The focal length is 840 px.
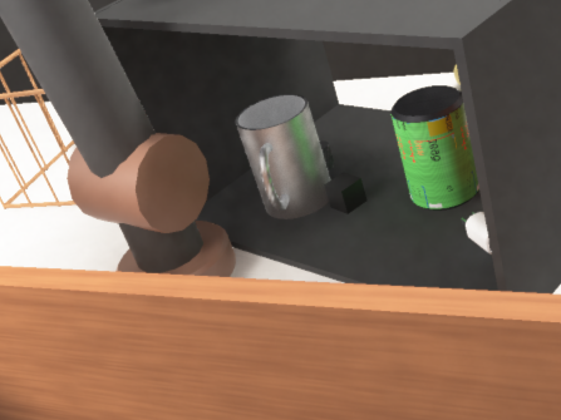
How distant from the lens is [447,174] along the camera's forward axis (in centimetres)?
83.6

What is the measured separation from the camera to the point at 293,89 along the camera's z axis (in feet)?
3.591

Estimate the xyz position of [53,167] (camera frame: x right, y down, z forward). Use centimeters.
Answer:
(-33.8, -6.3, 127.7)

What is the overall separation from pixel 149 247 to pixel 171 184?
7.5 centimetres

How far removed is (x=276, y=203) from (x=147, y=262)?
14.6 centimetres

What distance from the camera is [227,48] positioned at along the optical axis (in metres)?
1.008

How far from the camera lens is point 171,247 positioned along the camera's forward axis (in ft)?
2.796

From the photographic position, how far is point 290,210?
0.929 metres

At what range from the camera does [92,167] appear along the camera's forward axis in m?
0.812

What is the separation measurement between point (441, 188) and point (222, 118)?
0.305 meters

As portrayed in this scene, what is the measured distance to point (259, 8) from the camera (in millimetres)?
741

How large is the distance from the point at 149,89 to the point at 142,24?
0.137 metres

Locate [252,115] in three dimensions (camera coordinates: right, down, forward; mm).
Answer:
(-31, -105, 945)

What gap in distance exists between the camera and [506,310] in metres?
0.393

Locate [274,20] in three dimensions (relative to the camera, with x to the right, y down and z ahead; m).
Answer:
(-0.005, -0.156, 0.700)

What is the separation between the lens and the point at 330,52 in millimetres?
1581
